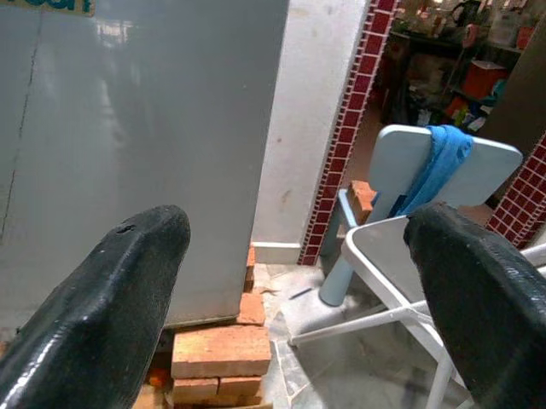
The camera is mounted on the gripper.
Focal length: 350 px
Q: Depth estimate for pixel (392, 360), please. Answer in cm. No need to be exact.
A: 99
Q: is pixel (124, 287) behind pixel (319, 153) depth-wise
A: no
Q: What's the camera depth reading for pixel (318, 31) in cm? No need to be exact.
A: 86
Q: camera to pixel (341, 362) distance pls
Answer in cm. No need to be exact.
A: 96
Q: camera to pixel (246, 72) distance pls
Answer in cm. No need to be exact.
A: 48
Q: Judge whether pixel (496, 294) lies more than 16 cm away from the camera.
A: no
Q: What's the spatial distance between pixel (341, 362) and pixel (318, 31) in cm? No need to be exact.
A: 88
